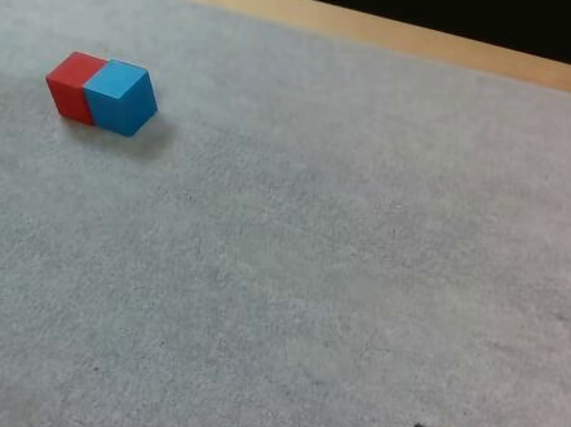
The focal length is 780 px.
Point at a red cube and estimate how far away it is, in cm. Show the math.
Position in the image: (69, 78)
Endpoints: (66, 116), (79, 52)
Apparent size = √((79 − 66)² + (116 − 52)²) = 65 px
Actual size ≈ 5.3 cm
Depth = focal length × actual size / apparent size = 780 × 5.3 / 65 = 63.6 cm
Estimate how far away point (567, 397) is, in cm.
43.9
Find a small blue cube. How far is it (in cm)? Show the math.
Position in the image: (120, 97)
Endpoints: (94, 123), (147, 71)
Apparent size = √((147 − 94)² + (123 − 71)²) = 74 px
Actual size ≈ 6.1 cm
Depth = focal length × actual size / apparent size = 780 × 6.1 / 74 = 64.3 cm
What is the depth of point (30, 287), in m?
0.557
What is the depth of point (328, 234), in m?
0.540
